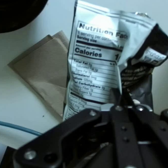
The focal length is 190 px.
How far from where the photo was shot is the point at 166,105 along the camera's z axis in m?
0.407

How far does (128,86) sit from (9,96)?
0.970 ft

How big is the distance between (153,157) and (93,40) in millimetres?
94

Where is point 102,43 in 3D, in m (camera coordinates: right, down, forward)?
(0.014, -0.032, 0.147)

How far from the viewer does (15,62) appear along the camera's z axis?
341 mm

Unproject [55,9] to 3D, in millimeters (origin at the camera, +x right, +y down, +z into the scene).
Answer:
(-45, -119, 294)

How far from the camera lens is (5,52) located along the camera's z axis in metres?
0.331

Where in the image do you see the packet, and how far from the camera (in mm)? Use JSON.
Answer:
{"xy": [104, 63], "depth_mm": 154}

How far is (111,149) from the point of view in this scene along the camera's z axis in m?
0.090

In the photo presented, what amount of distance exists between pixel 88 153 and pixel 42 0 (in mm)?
206

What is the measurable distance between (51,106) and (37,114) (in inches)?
1.72

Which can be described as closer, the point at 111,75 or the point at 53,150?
the point at 53,150

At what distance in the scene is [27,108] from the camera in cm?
40.3

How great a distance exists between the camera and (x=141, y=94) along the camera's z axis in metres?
0.163

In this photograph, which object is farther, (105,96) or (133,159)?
(105,96)

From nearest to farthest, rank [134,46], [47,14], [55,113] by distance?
[134,46] < [47,14] < [55,113]

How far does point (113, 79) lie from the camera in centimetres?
15.8

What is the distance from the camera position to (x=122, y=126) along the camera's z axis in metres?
0.100
